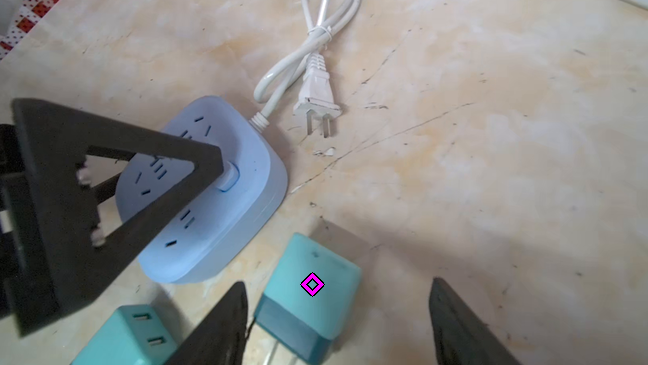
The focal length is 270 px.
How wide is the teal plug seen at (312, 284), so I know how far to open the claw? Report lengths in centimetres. Around 4.2 centimeters.
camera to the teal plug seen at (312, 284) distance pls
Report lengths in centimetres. Around 13.2 centimeters.
